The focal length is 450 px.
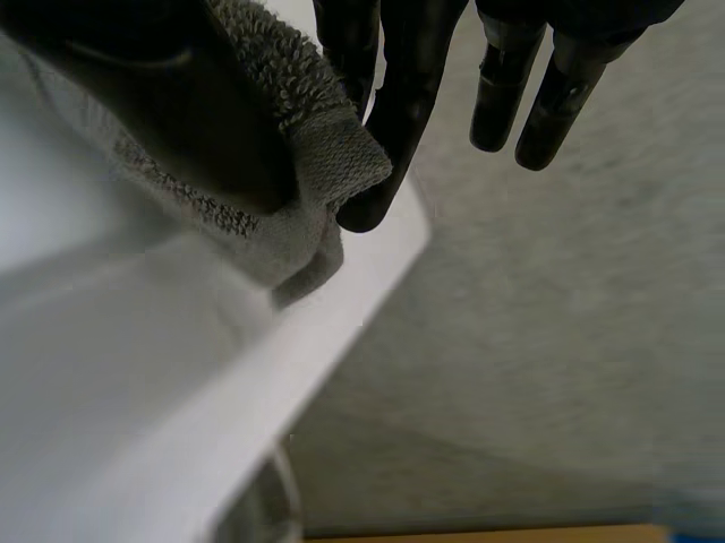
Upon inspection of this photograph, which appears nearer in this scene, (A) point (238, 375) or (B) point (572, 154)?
(A) point (238, 375)

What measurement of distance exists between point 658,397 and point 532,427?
18.8 centimetres

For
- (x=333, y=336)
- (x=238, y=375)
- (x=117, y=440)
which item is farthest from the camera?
(x=333, y=336)

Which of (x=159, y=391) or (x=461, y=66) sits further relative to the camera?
(x=461, y=66)

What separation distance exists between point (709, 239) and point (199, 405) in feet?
2.006

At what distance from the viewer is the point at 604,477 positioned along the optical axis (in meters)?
0.713

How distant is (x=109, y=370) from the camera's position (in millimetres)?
209

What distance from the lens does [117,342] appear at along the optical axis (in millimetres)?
214

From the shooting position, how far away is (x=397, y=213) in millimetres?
566

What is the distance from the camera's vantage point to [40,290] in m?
0.190

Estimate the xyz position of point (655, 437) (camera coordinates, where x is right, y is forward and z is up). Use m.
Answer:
(0.441, 0.657, -0.252)

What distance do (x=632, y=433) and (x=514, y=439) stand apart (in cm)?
17.5

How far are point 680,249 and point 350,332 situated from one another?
456mm

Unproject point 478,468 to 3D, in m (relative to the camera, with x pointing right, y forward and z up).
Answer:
(0.215, 0.796, -0.361)

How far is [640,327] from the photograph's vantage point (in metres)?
0.611

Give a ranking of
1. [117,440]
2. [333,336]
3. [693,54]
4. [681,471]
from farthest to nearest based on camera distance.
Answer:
[681,471] > [693,54] > [333,336] > [117,440]

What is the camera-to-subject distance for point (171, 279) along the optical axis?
0.244m

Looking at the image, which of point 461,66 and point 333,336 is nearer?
point 333,336

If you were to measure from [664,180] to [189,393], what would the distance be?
0.582 meters

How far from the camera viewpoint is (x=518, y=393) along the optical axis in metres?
0.715

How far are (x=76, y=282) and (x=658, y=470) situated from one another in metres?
0.811

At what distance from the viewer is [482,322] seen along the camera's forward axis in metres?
0.696

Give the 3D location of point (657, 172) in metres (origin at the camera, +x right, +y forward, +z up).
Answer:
(0.366, 0.541, 0.117)
